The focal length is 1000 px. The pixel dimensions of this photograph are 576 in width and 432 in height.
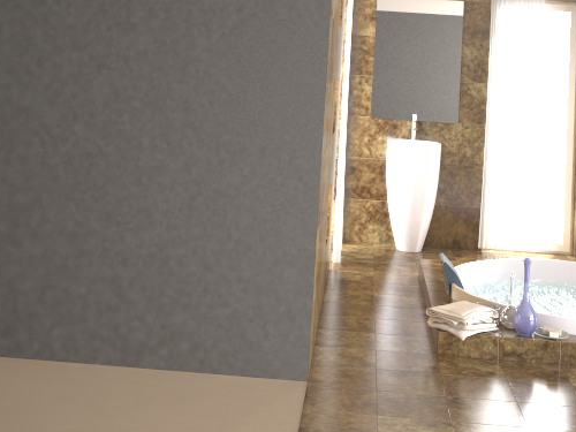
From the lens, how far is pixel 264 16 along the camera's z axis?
5.01m

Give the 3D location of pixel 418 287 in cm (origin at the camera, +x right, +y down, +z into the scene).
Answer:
(93, 48, 741)

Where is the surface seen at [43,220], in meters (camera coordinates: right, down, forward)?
(-1.23, 0.01, 5.26)

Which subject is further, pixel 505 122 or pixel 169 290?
pixel 505 122

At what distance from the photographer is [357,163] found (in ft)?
29.2

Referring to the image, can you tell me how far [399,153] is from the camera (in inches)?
333

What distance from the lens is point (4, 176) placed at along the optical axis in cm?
524

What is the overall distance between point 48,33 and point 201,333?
1680 millimetres

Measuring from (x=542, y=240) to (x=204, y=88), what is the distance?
18.3ft

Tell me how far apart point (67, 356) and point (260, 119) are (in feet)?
4.92

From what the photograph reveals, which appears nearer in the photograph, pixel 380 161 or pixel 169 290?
pixel 169 290

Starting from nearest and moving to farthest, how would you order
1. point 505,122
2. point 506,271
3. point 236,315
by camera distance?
point 236,315 < point 506,271 < point 505,122

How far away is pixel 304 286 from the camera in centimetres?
520

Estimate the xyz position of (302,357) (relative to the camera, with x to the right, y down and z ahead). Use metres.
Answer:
(0.07, 0.66, 5.25)

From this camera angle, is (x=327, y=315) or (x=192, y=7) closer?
(x=192, y=7)

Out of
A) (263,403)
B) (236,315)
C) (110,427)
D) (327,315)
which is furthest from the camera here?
(327,315)

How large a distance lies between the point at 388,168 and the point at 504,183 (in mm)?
1046

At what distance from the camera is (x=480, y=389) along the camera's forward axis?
5.29m

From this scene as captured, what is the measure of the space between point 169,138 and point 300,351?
1219 millimetres

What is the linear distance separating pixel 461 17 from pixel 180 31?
4.22 metres

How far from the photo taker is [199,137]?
5.13 m

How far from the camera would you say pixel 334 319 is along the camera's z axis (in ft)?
21.1

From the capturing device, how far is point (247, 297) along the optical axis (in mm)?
5228
